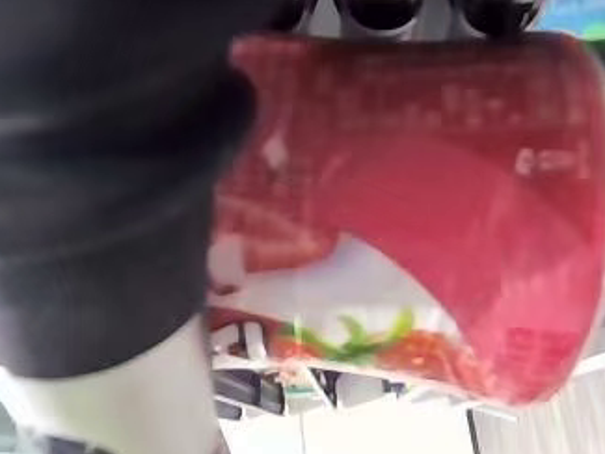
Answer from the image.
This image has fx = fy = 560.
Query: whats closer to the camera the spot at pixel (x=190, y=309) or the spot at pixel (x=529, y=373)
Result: spot at pixel (x=190, y=309)
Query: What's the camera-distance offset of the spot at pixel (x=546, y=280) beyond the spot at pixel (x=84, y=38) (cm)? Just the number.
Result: 4.1
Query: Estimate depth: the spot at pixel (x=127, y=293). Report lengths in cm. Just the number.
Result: 6.4
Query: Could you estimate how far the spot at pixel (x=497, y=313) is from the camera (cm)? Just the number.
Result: 9.0
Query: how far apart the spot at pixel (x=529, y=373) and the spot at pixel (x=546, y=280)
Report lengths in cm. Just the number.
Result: 1.7
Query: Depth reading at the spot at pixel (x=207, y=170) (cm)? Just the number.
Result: 6.0
